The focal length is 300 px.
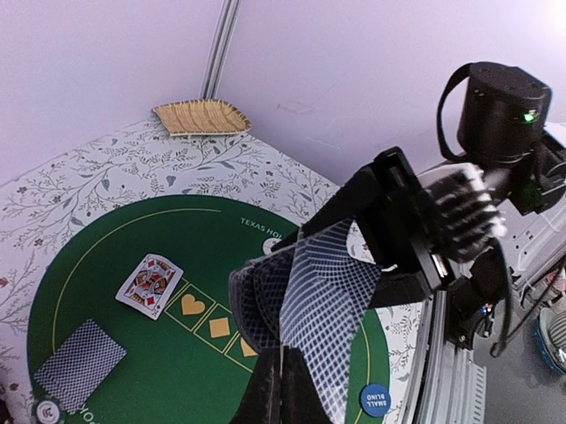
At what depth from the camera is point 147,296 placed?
34.0cm

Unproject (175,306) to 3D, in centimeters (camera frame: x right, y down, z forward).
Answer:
(-13.1, 12.3, 34.7)

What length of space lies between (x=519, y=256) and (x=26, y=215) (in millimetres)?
776

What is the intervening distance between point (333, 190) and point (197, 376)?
0.48 m

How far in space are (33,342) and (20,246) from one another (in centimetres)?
14.8

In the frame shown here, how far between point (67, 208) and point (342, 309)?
441mm

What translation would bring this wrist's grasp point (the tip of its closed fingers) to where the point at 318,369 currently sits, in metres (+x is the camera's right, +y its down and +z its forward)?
(0.014, 0.010, 0.011)

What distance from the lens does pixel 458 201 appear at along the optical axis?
0.10 meters

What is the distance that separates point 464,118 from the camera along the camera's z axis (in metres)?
0.18

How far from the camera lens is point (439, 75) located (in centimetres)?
52.2

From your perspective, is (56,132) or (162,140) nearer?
(56,132)

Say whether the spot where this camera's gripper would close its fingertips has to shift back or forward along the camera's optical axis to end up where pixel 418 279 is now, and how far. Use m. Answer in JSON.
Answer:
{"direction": "forward", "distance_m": 0.072}

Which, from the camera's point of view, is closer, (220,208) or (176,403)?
(176,403)

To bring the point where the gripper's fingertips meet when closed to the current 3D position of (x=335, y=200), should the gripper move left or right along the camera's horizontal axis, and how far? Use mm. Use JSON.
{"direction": "right", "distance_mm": 33}

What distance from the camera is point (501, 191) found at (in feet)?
0.66

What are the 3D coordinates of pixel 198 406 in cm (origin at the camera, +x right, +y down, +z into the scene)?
(-8.8, 21.3, 26.6)

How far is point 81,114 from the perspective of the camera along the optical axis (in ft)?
1.50

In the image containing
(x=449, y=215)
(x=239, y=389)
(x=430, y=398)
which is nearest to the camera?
(x=449, y=215)

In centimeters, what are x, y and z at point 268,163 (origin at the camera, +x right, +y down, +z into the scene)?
(-2.7, -9.7, 65.5)

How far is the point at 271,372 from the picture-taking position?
0.08 meters

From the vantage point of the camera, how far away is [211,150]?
0.62m

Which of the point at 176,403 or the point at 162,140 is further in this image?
the point at 162,140

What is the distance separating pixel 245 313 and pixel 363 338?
332 mm

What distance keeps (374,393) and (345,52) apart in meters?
0.64

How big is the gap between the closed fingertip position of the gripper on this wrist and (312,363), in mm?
18

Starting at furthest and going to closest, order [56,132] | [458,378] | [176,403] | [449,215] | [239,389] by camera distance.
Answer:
[56,132] → [458,378] → [239,389] → [176,403] → [449,215]

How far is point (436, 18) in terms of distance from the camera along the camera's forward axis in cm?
46.2
